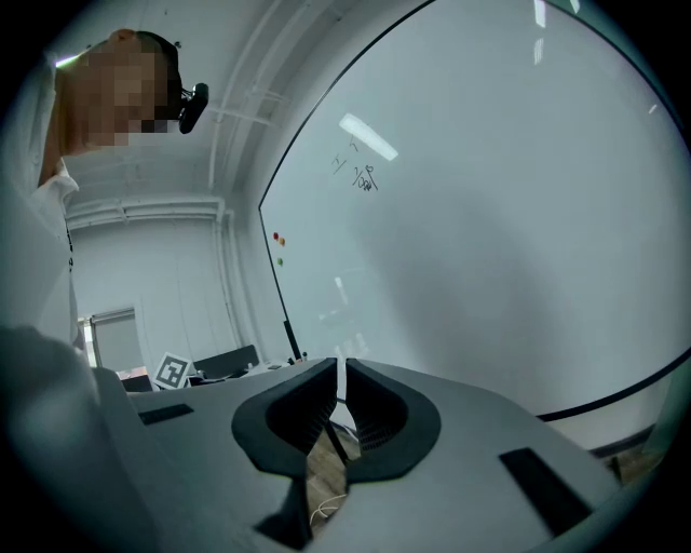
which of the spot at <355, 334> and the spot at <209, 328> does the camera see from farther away the spot at <209, 328>
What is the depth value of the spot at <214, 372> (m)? 1.27 meters
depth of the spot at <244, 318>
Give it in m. 1.79 meters
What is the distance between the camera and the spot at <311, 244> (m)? 0.45 meters
